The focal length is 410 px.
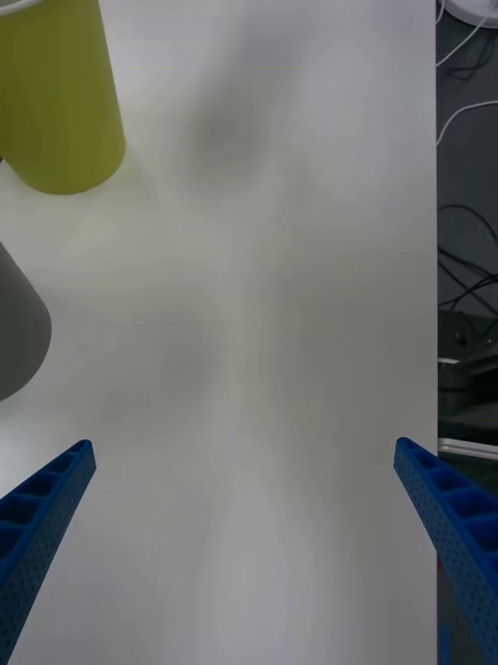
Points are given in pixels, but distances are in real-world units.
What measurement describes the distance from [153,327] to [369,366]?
0.253m

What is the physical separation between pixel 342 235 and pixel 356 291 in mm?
84

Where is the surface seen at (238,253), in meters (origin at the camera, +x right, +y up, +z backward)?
(-0.012, 0.103, -0.516)

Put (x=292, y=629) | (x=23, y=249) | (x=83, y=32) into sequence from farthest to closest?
(x=23, y=249)
(x=83, y=32)
(x=292, y=629)

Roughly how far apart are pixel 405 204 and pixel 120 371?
432mm

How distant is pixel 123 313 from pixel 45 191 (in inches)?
8.53

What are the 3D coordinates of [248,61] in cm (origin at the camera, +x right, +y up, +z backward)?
(0.2, 44.6, -66.1)

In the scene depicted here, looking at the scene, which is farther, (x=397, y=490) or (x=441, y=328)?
(x=441, y=328)

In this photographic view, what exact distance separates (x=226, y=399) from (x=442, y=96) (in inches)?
75.64

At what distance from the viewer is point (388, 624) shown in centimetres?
36.9

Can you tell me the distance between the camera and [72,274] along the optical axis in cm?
49.7

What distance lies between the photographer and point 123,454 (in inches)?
16.45

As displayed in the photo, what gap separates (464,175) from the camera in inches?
62.58

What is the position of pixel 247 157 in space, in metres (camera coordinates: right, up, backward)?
(0.000, 0.253, -0.579)

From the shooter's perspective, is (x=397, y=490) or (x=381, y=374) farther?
(x=381, y=374)

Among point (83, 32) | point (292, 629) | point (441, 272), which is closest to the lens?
point (292, 629)

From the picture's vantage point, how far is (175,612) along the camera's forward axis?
0.367 meters

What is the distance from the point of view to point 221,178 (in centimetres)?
56.3

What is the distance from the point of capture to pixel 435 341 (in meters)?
0.478

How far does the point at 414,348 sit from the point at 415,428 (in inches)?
3.68

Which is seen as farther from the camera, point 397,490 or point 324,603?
point 397,490

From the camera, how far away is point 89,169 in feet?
1.719

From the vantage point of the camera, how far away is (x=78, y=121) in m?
0.457
